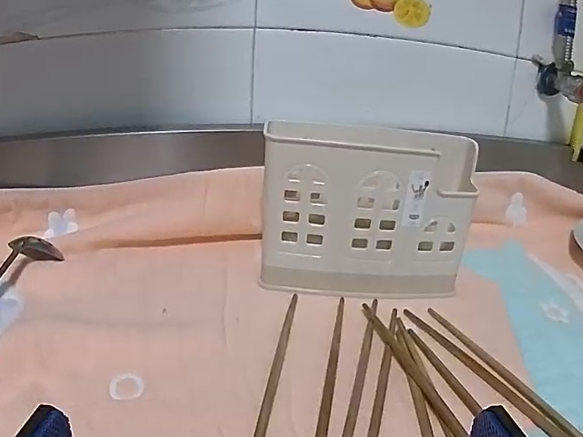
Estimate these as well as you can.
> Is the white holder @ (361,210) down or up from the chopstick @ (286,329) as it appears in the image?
up
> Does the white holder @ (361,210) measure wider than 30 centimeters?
no
